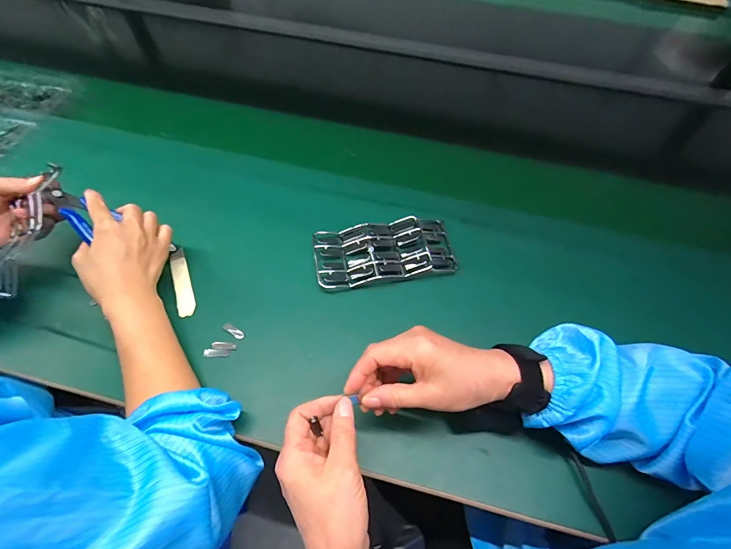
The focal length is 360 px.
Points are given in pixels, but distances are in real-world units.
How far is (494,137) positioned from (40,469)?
4.284 feet

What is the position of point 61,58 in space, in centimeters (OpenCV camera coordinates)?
(-145.8, -103.4, 173.9)

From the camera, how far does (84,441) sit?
261 millimetres

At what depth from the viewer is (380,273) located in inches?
18.28

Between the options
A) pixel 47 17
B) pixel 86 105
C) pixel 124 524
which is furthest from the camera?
pixel 47 17

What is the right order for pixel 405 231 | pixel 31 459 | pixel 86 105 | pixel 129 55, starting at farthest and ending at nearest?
pixel 129 55, pixel 86 105, pixel 405 231, pixel 31 459

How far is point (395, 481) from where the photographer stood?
0.357 metres

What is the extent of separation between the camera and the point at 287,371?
1.412 feet

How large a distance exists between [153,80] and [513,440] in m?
1.915

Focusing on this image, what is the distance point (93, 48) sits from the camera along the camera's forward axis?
1723 mm

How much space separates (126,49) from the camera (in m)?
1.759

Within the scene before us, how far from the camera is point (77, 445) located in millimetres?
253

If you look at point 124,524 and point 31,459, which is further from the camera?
point 124,524

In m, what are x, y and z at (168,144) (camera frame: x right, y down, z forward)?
(-0.329, -0.217, 0.606)

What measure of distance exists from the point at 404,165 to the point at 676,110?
2.015ft

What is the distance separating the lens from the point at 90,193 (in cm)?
41.2

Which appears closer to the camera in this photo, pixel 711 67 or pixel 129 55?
pixel 711 67

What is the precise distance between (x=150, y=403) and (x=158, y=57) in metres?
1.647

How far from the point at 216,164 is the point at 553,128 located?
94.6 centimetres

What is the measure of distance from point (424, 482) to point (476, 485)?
0.051m

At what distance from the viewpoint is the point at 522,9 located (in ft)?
4.049

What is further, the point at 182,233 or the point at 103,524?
the point at 182,233

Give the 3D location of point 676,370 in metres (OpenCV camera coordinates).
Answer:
(0.284, 0.087, 0.330)
